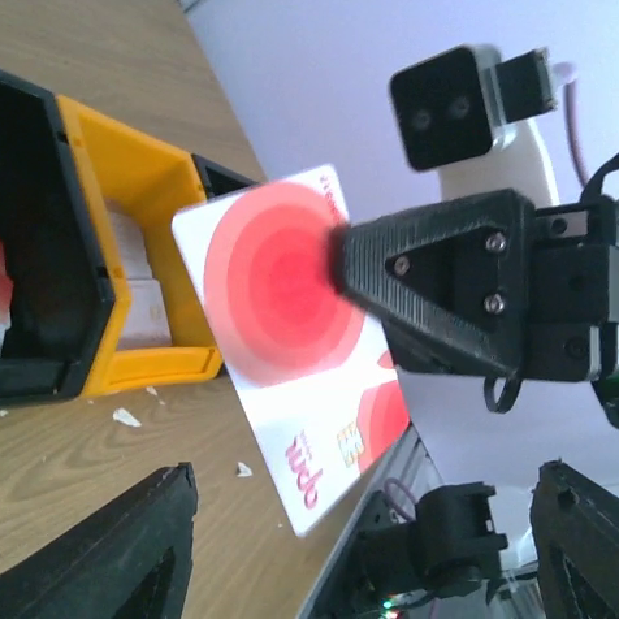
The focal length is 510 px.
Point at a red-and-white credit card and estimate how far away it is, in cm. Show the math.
Pixel: (306, 358)
Edge pixels: (249, 188), (345, 492)
Size in pixels = √((345 − 249)² + (492 − 188)²) = 319 px
Physical size ≈ 8.6 cm
Distance = focal length × physical size ÷ size in pixels = 510 × 8.6 ÷ 319 = 13.7 cm
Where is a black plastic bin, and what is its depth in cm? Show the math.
Pixel: (3, 121)
Edge pixels: (29, 83), (29, 402)
Size in pixels = 402 − 83 = 319 px
Physical size ≈ 18.1 cm
Distance = focal length × physical size ÷ size in pixels = 510 × 18.1 ÷ 319 = 28.9 cm
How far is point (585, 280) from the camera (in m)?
0.17
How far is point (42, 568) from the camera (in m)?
0.06
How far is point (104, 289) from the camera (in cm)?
28.0
